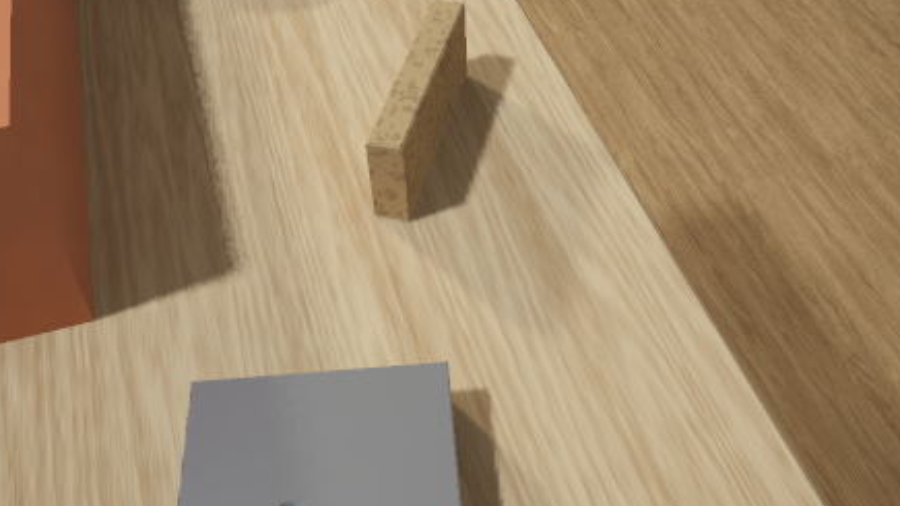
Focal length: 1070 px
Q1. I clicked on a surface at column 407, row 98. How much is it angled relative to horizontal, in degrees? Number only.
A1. 1

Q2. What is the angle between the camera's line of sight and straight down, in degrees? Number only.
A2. 41

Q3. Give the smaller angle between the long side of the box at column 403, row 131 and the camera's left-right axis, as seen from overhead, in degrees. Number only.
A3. 75

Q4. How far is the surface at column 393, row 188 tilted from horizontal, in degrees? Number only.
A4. 90

